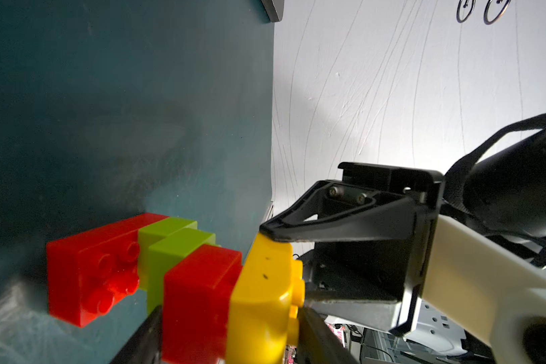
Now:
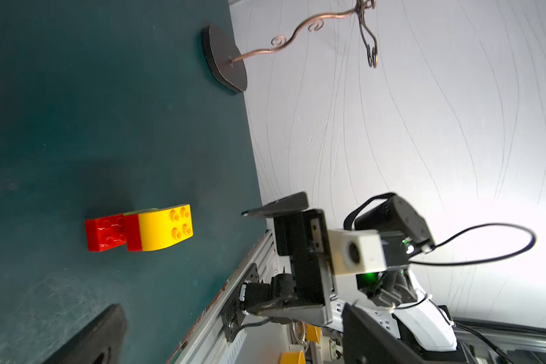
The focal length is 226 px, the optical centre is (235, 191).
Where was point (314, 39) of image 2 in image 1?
out of view
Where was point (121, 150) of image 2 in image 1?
[127, 83]
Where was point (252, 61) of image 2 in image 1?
out of view
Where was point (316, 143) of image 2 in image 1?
[351, 110]
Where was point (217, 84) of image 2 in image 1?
out of view
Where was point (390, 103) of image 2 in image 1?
[454, 76]
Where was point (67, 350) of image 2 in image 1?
on the gripper
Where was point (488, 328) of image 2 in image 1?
hidden
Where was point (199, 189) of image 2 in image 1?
[226, 159]
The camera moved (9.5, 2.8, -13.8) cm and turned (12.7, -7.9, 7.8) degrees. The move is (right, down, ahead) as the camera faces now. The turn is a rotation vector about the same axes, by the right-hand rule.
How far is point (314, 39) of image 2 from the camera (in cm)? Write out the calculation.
In image 1: out of view, so can't triangulate
Estimated depth ≈ 64.0 cm
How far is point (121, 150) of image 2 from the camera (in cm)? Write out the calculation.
In image 1: (127, 83)
Lens distortion: small, but non-square pixels can throw off triangulation
Estimated depth ≈ 27.7 cm
